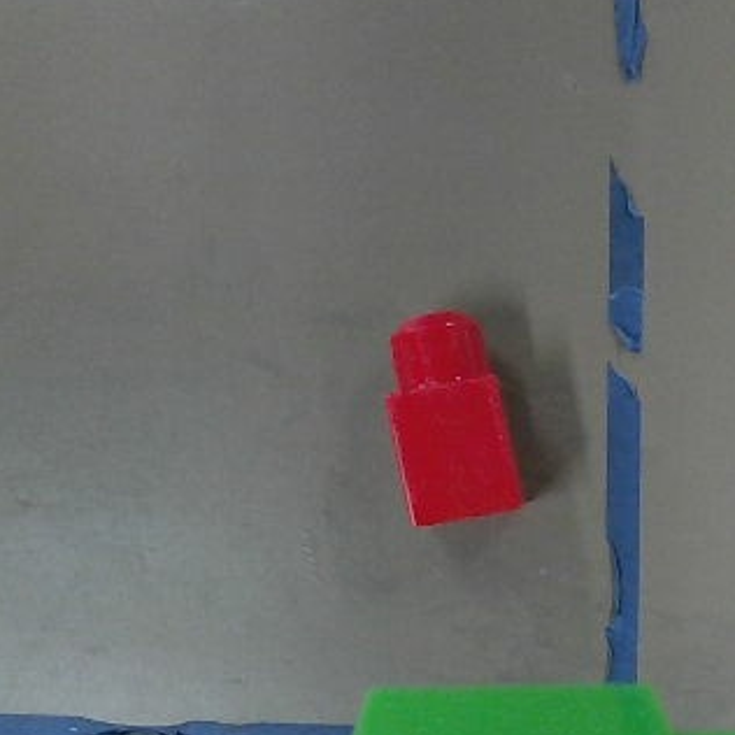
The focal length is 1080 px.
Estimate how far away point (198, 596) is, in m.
0.331
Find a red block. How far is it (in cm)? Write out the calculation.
Position in the image: (447, 419)
Opposite edges: (425, 317), (468, 517)
Span in pixels = √((468 - 425)² + (517 - 317)²) = 205 px
Physical span ≈ 5.6 cm
Distance = focal length · physical span / span in pixels = 1080 · 5.6 / 205 = 29.5 cm
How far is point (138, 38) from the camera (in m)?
0.318
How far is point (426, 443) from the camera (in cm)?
29.1
